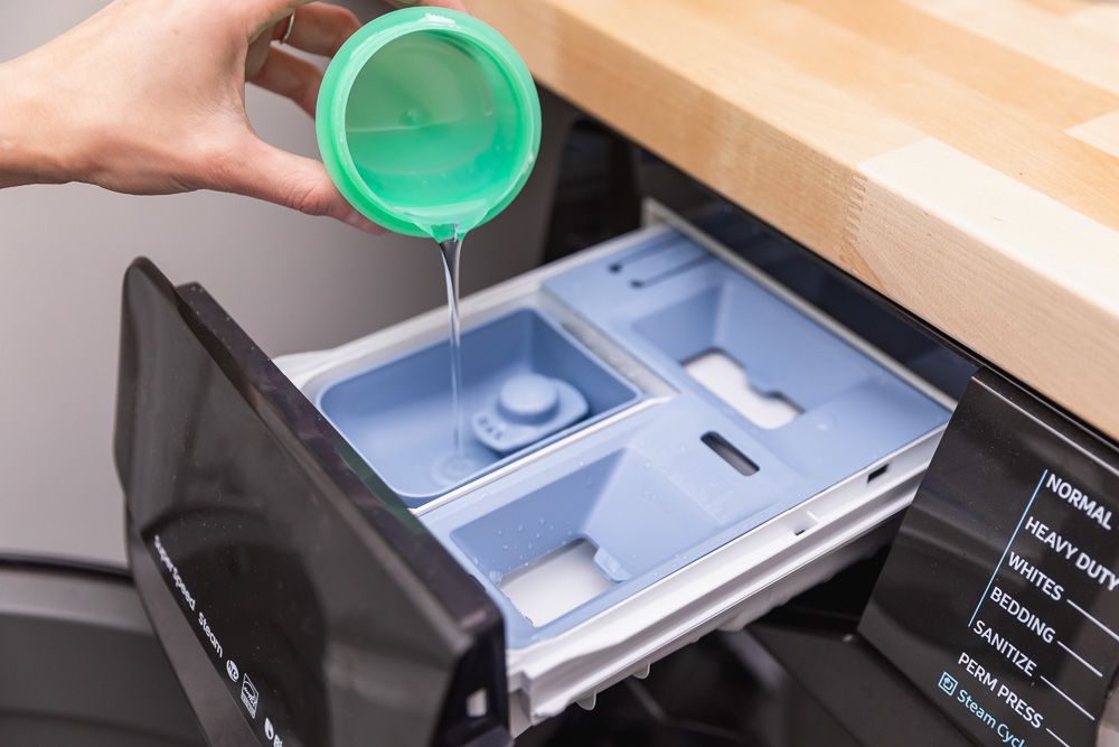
Question: Where along the depth axis is the spot at pixel (410, 179), counting from the camera (millimetres)? Roughly is fine. Answer in JSON.
Answer: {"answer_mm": 461}

Question: What's the distance between the green measuring cap at (428, 122) and the spot at pixel (714, 576) (millimetres)? Roughly is fine. Answer in JSON.
Answer: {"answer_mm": 153}

Question: Which is further off, the spot at pixel (35, 313) or the spot at pixel (714, 576)? Answer in JSON.
Answer: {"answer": "spot at pixel (35, 313)"}

Question: Is the distance from the camera to the spot at pixel (360, 541) greater than the distance to the green measuring cap at (428, 122)? Answer in JSON.
Answer: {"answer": false}

Question: What distance separates the spot at pixel (35, 313) from the spot at pixel (360, 541) (millimetres)? Roughly is fine. Answer in JSON.
Answer: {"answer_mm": 234}

